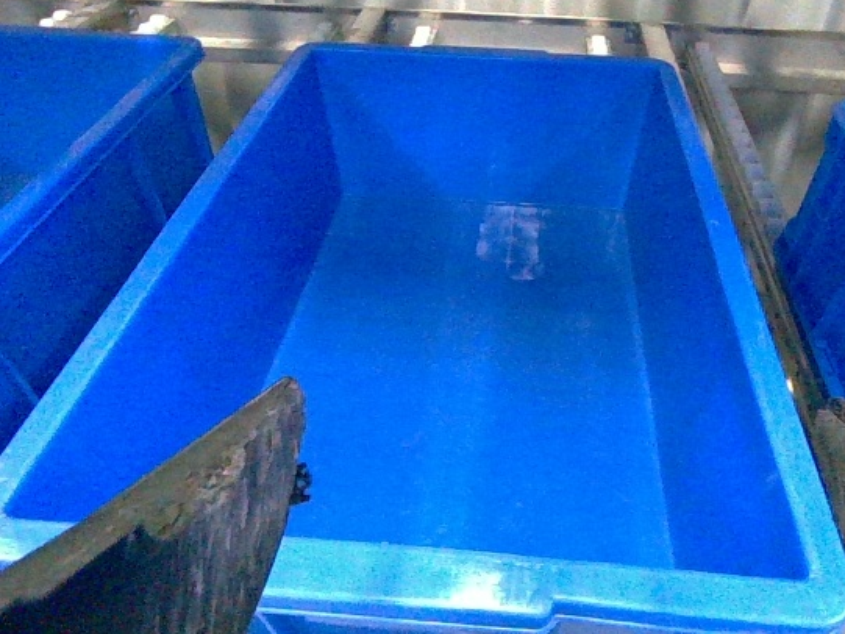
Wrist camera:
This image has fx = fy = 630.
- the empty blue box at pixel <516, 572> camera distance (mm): 217
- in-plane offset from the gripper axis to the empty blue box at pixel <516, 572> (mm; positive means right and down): -3, +131
